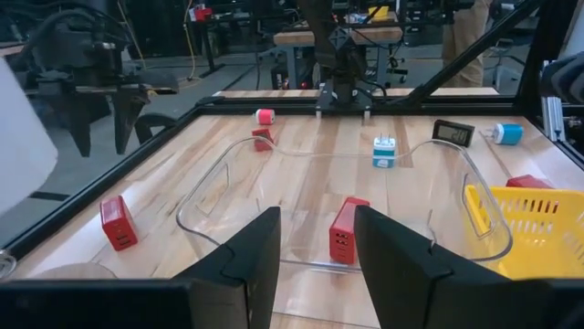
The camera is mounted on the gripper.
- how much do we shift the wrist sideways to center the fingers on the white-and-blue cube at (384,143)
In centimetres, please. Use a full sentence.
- I need to move sideways to line up with the white-and-blue cube at (384,143), and the move is 13.4cm right.
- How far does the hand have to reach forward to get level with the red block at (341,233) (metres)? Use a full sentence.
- Depth-wise, along the approach, the red block at (341,233) lies in front of the fingers by 0.169m.
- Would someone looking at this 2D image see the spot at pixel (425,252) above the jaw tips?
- No.
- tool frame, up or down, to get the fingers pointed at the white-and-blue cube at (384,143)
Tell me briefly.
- It's down.
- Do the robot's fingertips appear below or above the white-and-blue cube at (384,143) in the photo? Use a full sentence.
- In the photo, the robot's fingertips are below the white-and-blue cube at (384,143).
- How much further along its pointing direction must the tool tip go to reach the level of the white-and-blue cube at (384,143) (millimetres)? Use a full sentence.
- Only counting the approach direction, the white-and-blue cube at (384,143) is forward of the fingertip plane by 364mm.
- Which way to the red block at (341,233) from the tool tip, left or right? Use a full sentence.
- To reach the red block at (341,233), the hand has to go right.
